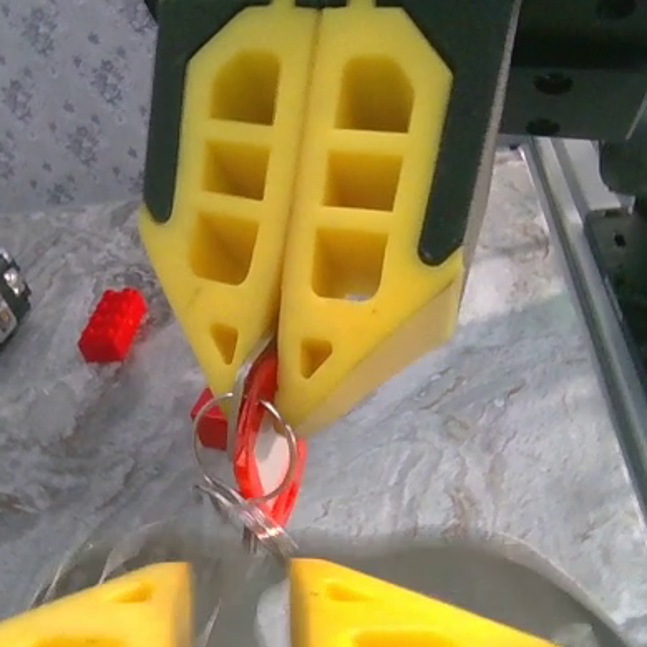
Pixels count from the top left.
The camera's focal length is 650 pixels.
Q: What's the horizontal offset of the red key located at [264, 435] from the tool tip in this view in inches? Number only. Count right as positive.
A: 0.2
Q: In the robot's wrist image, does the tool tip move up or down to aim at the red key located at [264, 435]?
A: up
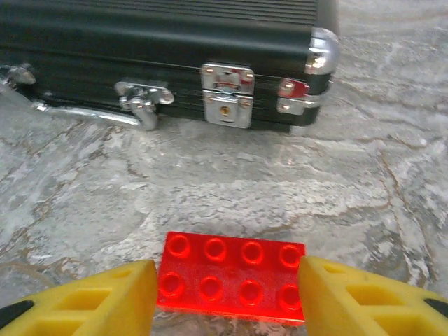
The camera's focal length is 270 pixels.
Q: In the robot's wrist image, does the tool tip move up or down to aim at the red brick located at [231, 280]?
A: down
